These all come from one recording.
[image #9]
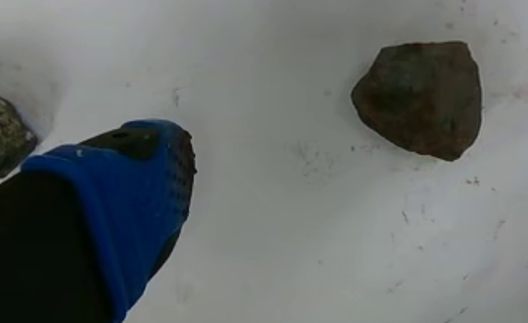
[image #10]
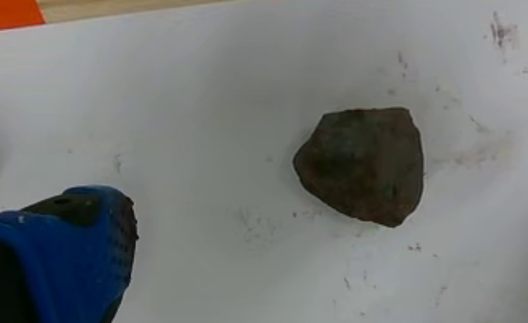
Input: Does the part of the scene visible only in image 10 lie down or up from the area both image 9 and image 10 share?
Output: up
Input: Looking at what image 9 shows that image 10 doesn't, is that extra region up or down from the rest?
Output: down
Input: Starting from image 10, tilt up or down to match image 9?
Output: down
